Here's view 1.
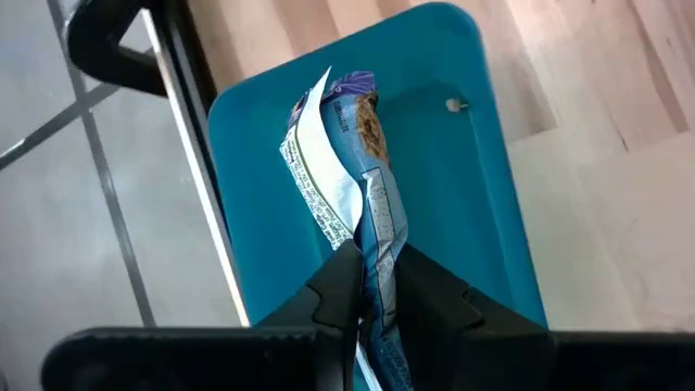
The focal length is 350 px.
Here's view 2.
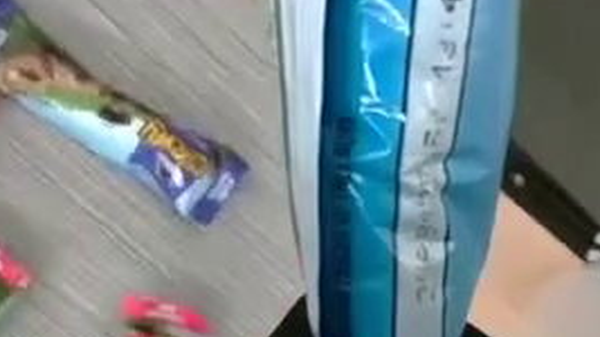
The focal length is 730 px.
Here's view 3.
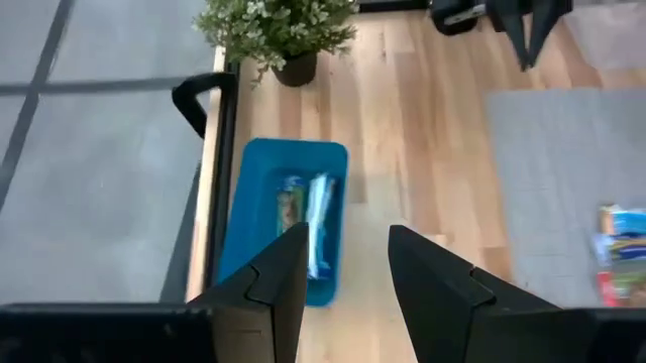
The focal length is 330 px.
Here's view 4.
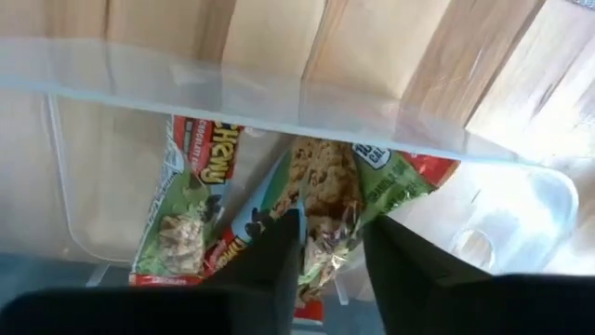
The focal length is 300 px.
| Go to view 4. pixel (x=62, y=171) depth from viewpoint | 5.5 inches. |
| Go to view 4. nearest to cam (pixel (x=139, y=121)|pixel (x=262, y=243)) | Pixel (x=262, y=243). |
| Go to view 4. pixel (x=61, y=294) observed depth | 1.3 inches. |
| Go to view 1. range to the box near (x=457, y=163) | 7.3 inches. |
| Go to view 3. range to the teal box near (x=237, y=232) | 15.2 inches. |
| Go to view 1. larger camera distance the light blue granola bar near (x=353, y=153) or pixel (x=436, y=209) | Pixel (x=436, y=209). |
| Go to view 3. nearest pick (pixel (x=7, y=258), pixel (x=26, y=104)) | Pixel (x=7, y=258). |
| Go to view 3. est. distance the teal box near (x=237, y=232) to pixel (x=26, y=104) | 68.0 inches. |
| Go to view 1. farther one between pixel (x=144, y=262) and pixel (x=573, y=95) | Pixel (x=144, y=262). |
